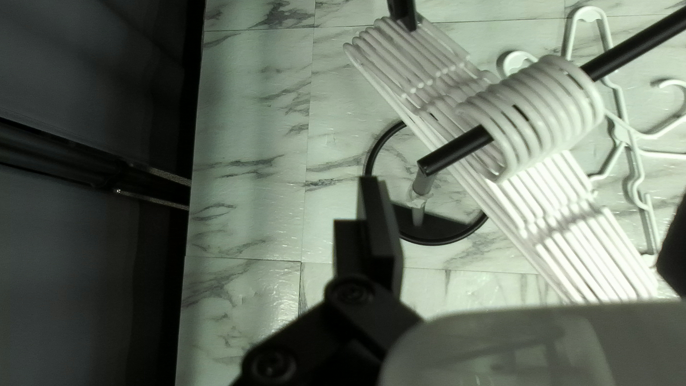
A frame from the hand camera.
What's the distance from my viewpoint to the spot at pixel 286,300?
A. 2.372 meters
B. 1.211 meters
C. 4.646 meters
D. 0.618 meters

D. 0.618 meters

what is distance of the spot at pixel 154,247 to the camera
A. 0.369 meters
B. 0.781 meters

B. 0.781 meters

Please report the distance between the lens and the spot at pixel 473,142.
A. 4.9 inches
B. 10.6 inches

B. 10.6 inches

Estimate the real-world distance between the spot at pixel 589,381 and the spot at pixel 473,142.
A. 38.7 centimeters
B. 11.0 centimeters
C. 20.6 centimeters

C. 20.6 centimeters

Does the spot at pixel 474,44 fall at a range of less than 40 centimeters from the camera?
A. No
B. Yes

A. No

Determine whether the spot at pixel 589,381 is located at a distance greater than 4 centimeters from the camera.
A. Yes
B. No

A. Yes

